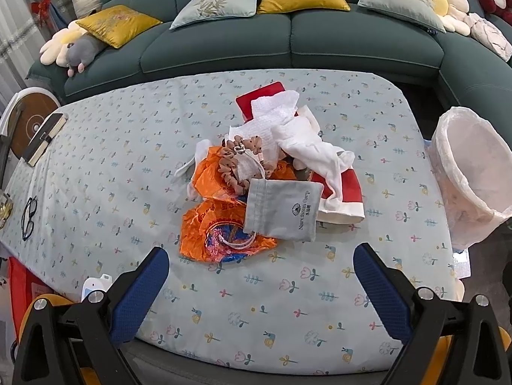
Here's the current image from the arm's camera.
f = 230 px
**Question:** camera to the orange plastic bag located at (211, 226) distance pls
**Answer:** 29.0 cm.

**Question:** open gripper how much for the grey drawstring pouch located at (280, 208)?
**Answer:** 8.5 cm.

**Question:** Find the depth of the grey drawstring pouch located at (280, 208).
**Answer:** 28.8 cm.

